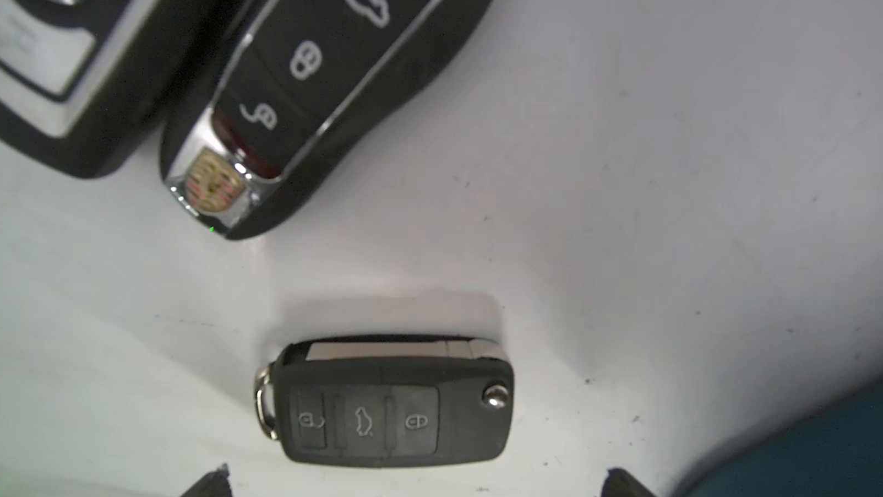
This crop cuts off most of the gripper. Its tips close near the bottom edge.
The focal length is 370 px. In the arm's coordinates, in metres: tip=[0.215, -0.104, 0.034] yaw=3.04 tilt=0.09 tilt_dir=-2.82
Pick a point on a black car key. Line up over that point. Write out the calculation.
Black car key: pixel (359, 17)
Going straight down, the gripper lands at: (401, 465)
Gap right in the image ~ -0.007 m
Gap up in the image ~ 0.096 m
Image right, in the arm's axes = (cos(yaw), sin(yaw)) = (cos(3.04), sin(3.04)) = (-0.995, 0.101)
Image up, in the arm's axes = (-sin(yaw), cos(yaw)) = (-0.101, -0.995)
Move = gap right * image right + gap up * image up = -0.007 * (-0.995, 0.101) + 0.096 * (-0.101, -0.995) = (-0.003, -0.096) m
New position = tip + move = (0.215, -0.104) + (-0.003, -0.096) = (0.212, -0.200) m
Distance to move = sqrt((-0.003)**2 + (-0.096)**2) = 0.096 m
Lined up already (within 0.02 m)? 0.096 >= 0.02, so no
